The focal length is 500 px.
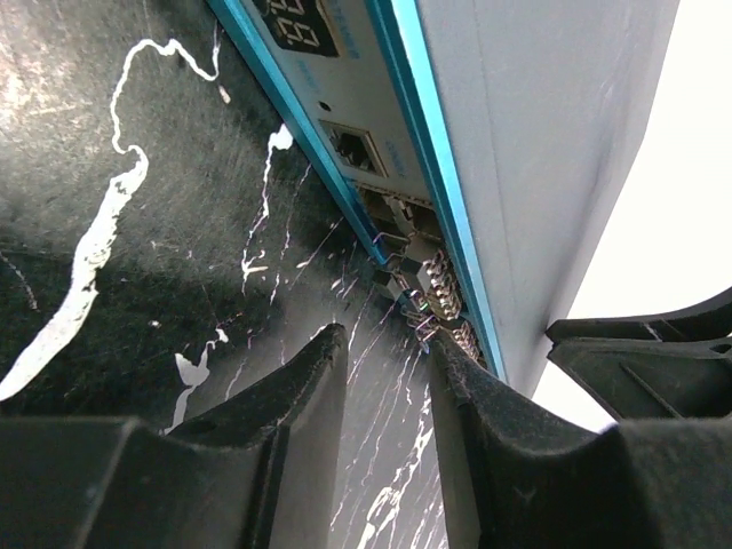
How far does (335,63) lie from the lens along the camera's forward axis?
0.088 metres

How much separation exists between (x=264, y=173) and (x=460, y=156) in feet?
0.153

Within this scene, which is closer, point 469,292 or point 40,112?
point 40,112

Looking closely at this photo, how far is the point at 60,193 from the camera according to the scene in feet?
0.266

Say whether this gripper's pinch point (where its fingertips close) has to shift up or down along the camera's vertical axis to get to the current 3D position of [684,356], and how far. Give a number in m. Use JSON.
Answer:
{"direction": "down", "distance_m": 0.022}

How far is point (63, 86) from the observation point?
3.00 inches

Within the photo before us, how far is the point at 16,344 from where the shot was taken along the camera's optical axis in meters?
0.083

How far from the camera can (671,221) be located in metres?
0.748

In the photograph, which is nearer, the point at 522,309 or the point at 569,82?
the point at 569,82

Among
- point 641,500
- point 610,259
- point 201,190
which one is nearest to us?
point 641,500

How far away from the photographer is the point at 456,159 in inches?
3.84

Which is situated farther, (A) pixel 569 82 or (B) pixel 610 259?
(B) pixel 610 259

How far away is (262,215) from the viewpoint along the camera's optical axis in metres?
0.122

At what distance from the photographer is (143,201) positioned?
0.094 metres

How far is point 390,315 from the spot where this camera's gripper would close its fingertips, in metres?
0.057

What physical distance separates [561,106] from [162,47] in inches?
4.71

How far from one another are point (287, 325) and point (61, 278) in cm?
6.8

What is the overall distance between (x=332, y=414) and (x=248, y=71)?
77 mm

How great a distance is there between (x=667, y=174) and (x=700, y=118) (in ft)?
0.526

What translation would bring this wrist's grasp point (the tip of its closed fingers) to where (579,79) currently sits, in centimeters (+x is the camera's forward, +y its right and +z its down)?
(1.4, 6.6, -8.5)

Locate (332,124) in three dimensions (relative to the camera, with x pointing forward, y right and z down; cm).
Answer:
(10.8, -0.7, -3.3)

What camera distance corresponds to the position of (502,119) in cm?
11.3

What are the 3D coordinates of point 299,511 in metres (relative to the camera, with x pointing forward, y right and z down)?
(0.076, -0.010, 0.037)

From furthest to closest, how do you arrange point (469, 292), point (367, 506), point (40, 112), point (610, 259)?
point (610, 259) → point (367, 506) → point (469, 292) → point (40, 112)

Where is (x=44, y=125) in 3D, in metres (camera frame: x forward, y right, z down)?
(0.076, -0.048, -0.022)

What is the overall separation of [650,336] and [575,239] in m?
0.072

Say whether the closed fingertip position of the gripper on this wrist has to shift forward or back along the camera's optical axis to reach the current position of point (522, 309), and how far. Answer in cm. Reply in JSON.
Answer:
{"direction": "forward", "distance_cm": 5.7}
